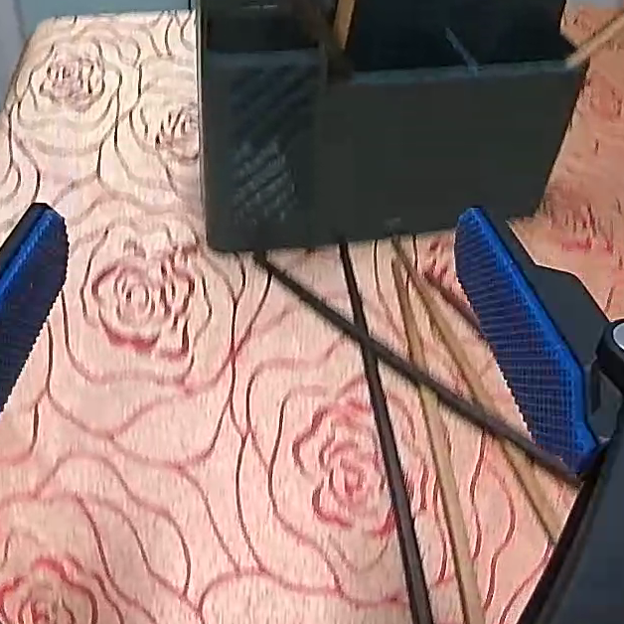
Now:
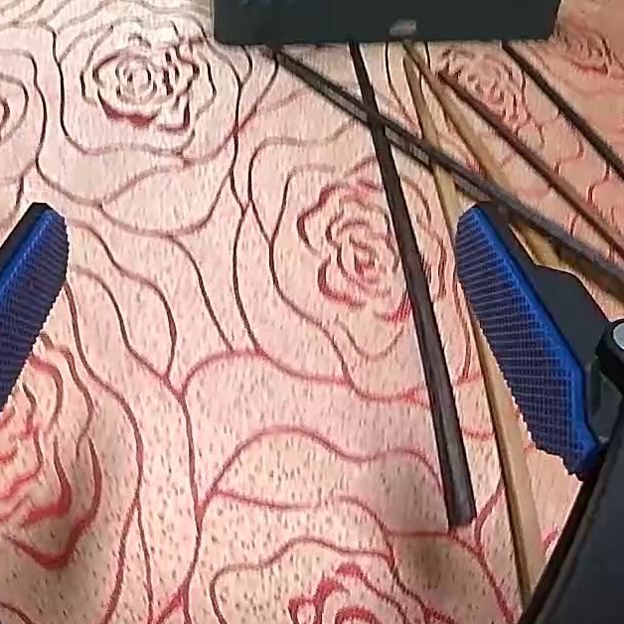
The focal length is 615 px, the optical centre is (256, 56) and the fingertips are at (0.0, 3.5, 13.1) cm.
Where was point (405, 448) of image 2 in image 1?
out of view
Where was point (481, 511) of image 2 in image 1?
out of view
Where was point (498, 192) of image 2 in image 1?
[478, 403]
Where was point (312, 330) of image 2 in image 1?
[308, 548]
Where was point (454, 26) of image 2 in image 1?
[440, 217]
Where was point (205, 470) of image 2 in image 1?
out of view
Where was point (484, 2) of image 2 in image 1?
[470, 187]
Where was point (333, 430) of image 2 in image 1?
out of view
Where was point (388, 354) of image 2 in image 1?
[374, 565]
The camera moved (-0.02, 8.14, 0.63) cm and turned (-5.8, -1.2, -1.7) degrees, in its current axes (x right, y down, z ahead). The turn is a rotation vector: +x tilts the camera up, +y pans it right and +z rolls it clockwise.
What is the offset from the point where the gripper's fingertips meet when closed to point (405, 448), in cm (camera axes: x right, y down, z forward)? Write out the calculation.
Match in image 1: out of view, so can't triangulate
Depth ≈ 15.9 cm
Right of the camera ≈ 4.7 cm
Down from the camera ≈ 12.2 cm
Offset = (right, down, depth) − fingertips = (4.7, 12.2, 15.9) − (0.0, 3.5, 13.1) = (4.7, 8.7, 2.8) cm
Would closing now pinch that exact spot? no
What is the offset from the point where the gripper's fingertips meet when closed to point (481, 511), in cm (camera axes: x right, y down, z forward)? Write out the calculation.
Match in image 1: out of view, so can't triangulate
Depth ≈ 13.9 cm
Right of the camera ≈ 6.8 cm
Down from the camera ≈ 13.8 cm
Offset = (right, down, depth) − fingertips = (6.8, 13.8, 13.9) − (0.0, 3.5, 13.1) = (6.8, 10.3, 0.8) cm
Would closing now pinch that exact spot? no
